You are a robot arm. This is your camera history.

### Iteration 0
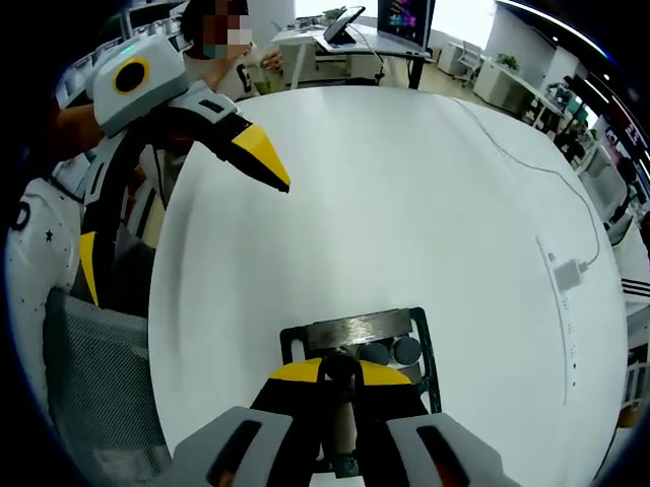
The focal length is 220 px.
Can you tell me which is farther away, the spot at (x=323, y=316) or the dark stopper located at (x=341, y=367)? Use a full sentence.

Of the spot at (x=323, y=316) and the dark stopper located at (x=341, y=367), the one with the larger depth is the spot at (x=323, y=316).

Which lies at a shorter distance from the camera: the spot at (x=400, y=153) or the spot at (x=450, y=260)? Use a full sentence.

Comparing the spot at (x=400, y=153) with the spot at (x=450, y=260), the nearer to the camera is the spot at (x=450, y=260).

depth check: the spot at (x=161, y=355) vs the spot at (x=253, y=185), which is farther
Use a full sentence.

Depth comparison of the spot at (x=161, y=355) and the spot at (x=253, y=185): the farther is the spot at (x=253, y=185).

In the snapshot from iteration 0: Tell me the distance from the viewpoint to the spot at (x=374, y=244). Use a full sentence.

The spot at (x=374, y=244) lies at roughly 223 mm from the camera.


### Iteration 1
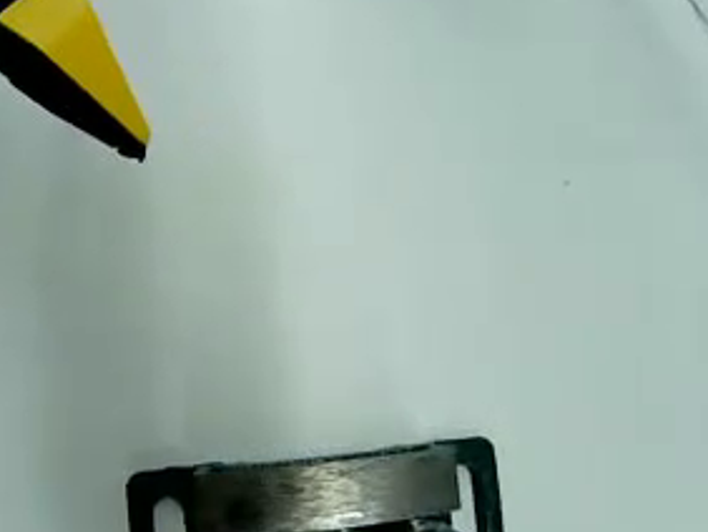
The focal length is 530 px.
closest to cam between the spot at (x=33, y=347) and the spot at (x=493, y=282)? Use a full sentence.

The spot at (x=33, y=347) and the spot at (x=493, y=282) differ in depth, and the closer of them is the spot at (x=33, y=347).

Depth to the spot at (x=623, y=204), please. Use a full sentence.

By my estimate, the spot at (x=623, y=204) is 255 mm from the camera.

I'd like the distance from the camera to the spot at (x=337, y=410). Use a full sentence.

Relative to the camera, the spot at (x=337, y=410) sits at a depth of 193 mm.

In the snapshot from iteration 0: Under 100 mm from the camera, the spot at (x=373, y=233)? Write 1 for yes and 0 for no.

0

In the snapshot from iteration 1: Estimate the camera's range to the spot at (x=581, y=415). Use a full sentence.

The spot at (x=581, y=415) has a depth from the camera of 208 mm.

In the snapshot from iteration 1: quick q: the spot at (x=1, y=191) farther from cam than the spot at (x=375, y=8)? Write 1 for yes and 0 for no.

0

